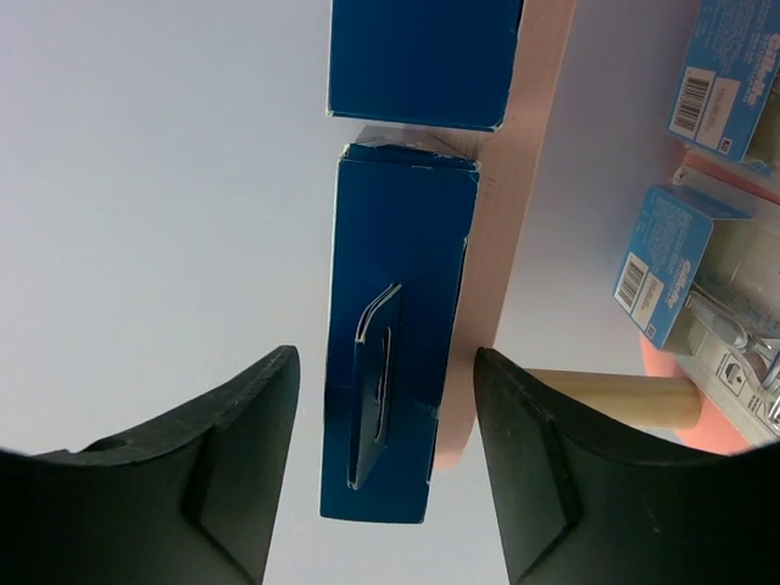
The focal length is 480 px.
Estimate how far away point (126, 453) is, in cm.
6.8
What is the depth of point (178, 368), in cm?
36.6
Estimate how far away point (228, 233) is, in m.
0.319
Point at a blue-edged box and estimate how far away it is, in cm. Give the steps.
Position in the image: (405, 188)
Edge pixels: (330, 318), (451, 335)
Apparent size = sqrt((451 - 330)^2 + (335 - 318)^2) = 122 px
Actual size: about 3.1 cm
Distance = focal length * actual size / apparent size = 480 * 3.1 / 122 = 12.2 cm
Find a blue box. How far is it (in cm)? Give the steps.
Position in the image: (412, 61)
Edge pixels: (331, 58), (512, 65)
Apparent size = sqrt((512 - 331)^2 + (65 - 58)^2) = 181 px
Actual size: about 3.4 cm
Distance = focal length * actual size / apparent size = 480 * 3.4 / 181 = 9.0 cm
